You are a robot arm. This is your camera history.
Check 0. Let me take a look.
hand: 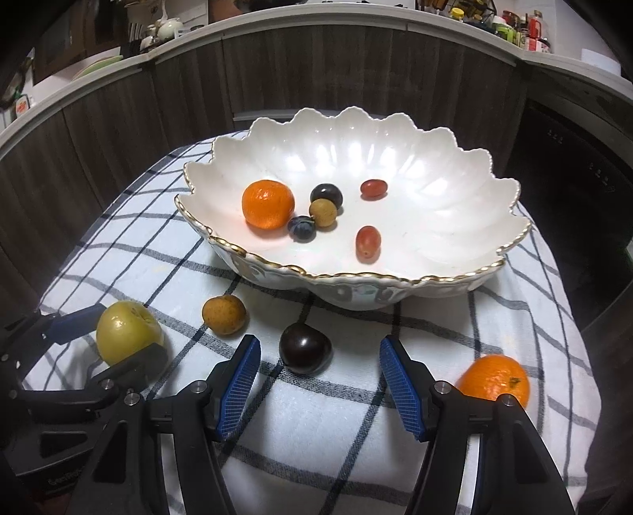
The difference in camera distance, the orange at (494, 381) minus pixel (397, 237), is -10.4 centimeters.
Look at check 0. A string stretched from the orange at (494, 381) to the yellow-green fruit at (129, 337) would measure 19.4 centimeters.
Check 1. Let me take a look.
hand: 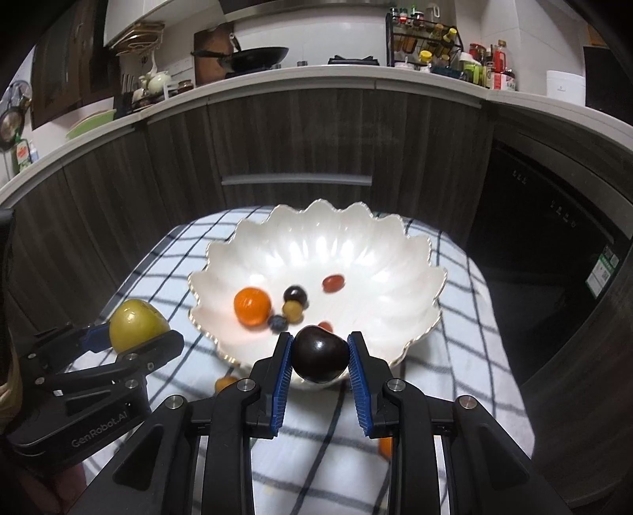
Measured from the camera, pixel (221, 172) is 84.8 centimeters away.
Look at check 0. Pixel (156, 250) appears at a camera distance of 19.8 centimeters.
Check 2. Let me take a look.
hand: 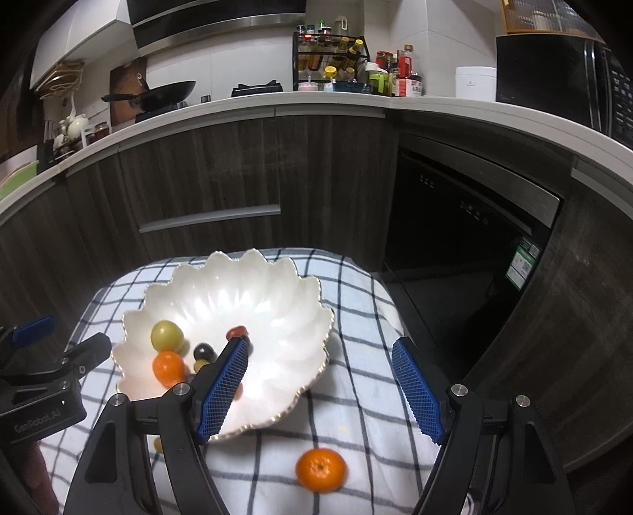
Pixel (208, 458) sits 18.2 centimeters from the camera.
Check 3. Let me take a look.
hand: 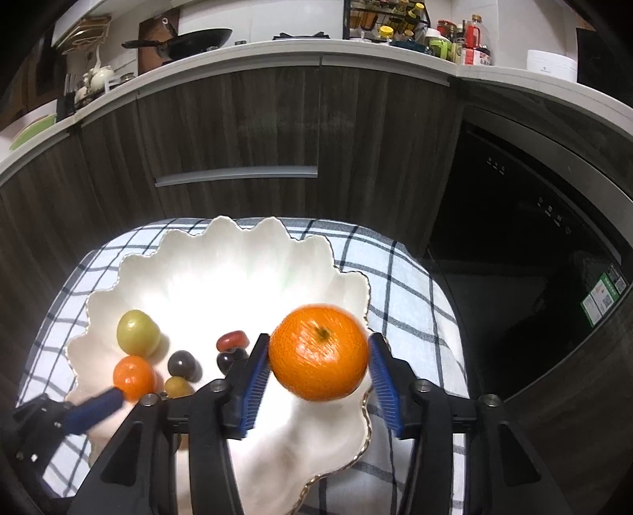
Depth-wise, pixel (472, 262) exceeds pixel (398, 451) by 38.9 centimeters.
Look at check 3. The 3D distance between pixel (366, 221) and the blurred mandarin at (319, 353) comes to 75.7 centimeters.
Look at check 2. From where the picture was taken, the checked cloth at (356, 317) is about 34.4 centimeters away.
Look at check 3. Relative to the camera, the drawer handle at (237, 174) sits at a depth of 68.1 centimeters.
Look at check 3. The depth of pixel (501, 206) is 39.9 centimeters.
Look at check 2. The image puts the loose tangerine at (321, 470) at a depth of 15.8 centimeters.
